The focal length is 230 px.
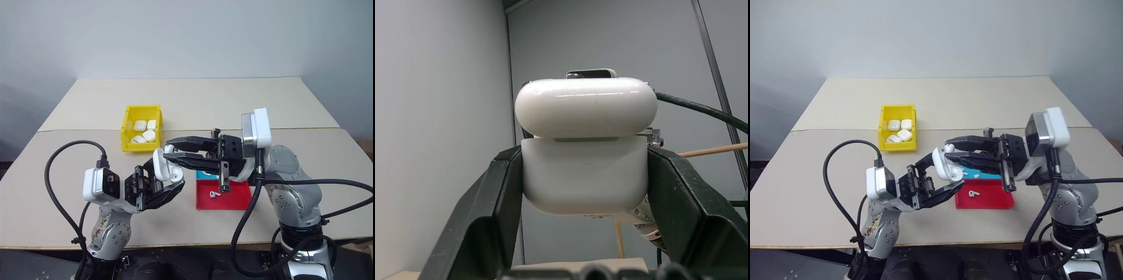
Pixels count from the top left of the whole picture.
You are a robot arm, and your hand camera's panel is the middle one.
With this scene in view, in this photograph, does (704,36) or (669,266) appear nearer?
(669,266)

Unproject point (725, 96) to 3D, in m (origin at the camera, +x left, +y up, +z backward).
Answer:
(-0.691, 0.186, -0.953)

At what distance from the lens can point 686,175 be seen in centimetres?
7.1

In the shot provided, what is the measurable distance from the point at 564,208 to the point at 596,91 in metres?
0.044

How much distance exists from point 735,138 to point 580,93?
1077mm

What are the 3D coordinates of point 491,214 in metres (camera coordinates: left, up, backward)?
(0.019, -0.020, -0.062)

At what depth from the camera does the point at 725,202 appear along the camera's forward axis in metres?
0.063

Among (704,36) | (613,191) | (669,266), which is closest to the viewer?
(669,266)

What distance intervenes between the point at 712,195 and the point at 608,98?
42 mm

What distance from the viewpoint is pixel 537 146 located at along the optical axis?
0.090 metres

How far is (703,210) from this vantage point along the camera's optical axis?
0.061m

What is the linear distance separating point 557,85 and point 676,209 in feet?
0.181

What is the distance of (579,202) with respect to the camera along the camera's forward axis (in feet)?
0.281

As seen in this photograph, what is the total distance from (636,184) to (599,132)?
24 mm

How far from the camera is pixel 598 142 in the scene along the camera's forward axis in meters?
0.089

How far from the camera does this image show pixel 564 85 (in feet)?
0.257

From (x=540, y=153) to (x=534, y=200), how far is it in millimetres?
19

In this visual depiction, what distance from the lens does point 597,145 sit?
0.293 ft

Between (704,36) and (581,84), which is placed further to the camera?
(704,36)

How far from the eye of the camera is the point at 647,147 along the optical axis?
93mm

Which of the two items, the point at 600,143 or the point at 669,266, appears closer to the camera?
the point at 669,266

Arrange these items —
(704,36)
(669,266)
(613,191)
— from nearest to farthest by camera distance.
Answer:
1. (669,266)
2. (613,191)
3. (704,36)

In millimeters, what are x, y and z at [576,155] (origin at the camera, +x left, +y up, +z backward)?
(-6, -5, -90)
